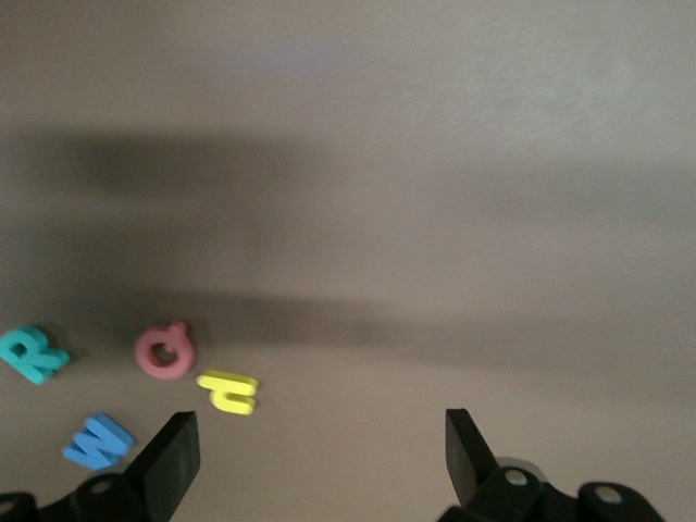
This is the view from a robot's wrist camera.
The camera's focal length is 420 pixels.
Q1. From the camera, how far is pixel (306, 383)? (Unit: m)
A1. 0.264

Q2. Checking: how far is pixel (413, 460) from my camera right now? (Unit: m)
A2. 0.284

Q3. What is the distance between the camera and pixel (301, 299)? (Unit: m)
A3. 0.247

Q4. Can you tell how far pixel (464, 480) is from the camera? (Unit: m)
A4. 0.123

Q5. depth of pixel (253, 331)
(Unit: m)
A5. 0.253

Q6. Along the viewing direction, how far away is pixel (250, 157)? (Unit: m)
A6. 0.222

